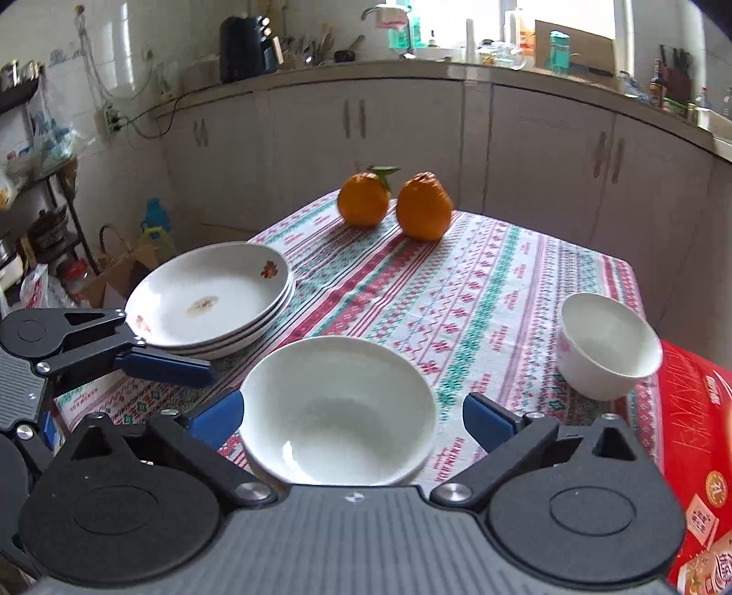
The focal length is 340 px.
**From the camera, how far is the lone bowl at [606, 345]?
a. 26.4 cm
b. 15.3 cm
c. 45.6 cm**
a. 26.4 cm

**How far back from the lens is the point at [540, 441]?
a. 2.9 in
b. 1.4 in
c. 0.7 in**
a. 2.9 in

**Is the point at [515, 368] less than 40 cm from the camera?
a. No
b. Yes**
b. Yes

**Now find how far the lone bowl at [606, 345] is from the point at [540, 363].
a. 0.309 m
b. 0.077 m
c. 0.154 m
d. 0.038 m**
b. 0.077 m

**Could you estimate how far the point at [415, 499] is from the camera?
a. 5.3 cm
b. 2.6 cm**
a. 5.3 cm

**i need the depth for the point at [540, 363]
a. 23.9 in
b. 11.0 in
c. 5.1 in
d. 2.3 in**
b. 11.0 in

